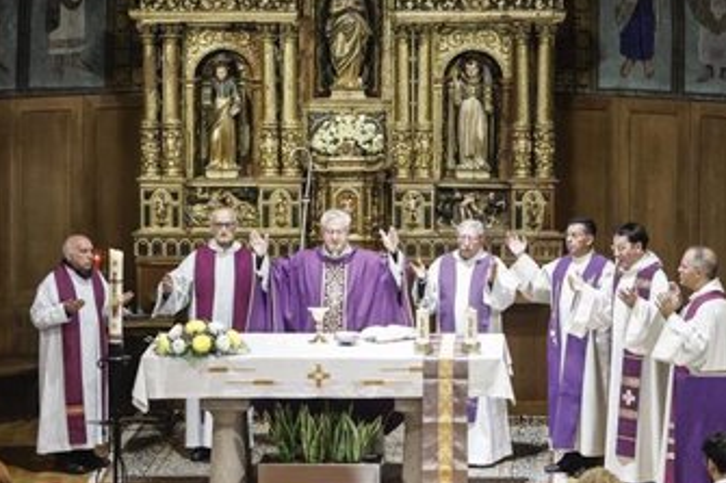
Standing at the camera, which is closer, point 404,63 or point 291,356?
point 291,356

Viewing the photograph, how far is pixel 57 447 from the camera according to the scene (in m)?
18.1

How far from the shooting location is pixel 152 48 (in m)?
20.4

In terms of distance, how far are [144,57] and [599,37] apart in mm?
3707

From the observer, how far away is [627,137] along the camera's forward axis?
20.9 meters

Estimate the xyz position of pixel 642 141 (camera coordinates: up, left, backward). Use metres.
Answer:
(0.81, -2.27, -20.81)

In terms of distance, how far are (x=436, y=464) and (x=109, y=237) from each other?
5875 millimetres

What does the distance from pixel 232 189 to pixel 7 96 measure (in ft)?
6.86

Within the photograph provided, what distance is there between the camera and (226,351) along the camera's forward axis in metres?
16.3

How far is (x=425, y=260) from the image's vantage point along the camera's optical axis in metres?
20.4

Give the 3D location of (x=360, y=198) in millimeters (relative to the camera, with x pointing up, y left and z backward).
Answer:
(348, 18, -20560)

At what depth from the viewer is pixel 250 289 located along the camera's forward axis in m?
18.4

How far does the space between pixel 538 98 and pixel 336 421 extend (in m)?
4.86

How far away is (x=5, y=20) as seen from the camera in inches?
826

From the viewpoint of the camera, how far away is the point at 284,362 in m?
16.3

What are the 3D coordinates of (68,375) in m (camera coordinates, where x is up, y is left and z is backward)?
(-0.95, 2.09, -18.04)

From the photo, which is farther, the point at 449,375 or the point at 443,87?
the point at 443,87

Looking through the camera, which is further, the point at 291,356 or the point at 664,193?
the point at 664,193

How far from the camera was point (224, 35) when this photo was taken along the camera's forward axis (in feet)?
67.1

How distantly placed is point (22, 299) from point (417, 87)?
146 inches

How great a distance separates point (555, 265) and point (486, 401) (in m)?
1.08
